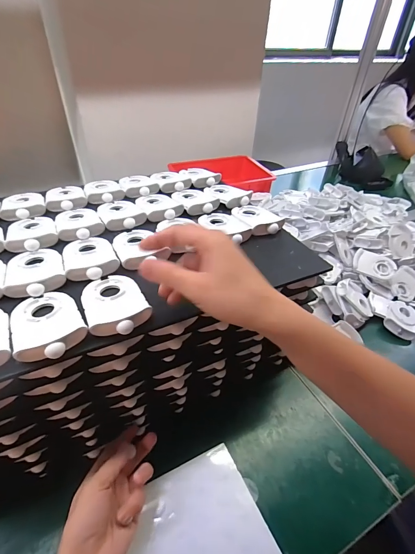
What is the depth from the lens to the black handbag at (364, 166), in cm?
117.1
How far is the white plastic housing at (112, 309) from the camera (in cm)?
30.4
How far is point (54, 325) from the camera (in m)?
0.273
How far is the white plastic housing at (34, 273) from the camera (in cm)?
33.9
